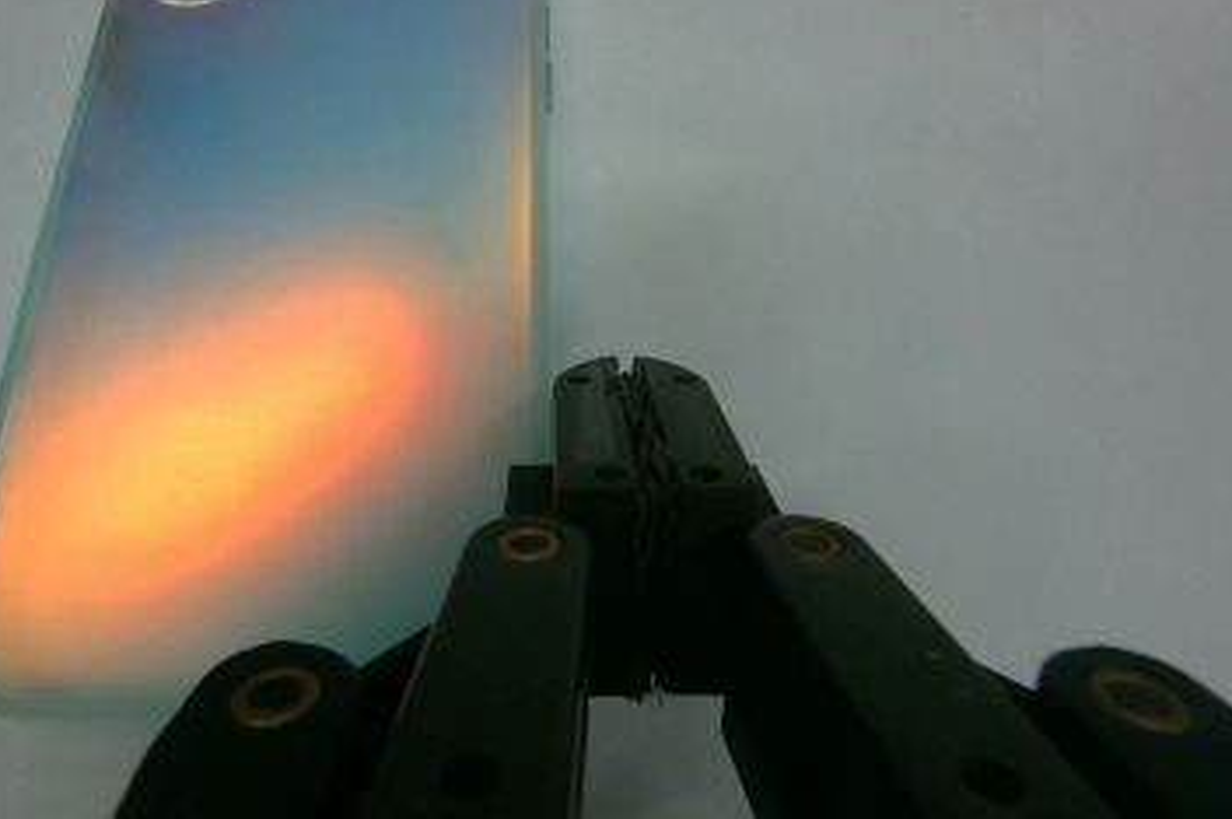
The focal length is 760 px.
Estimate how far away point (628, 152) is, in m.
0.132
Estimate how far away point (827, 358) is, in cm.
12.0
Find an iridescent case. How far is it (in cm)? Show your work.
Pixel: (267, 421)
Edges: (15, 341), (536, 347)
Size in the image = √((536 - 15)² + (347 - 341)²) = 521 px
Real size ≈ 8.0 cm
Depth = focal length × real size / size in the image = 760 × 8.0 / 521 = 11.7 cm
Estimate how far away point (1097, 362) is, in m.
0.122
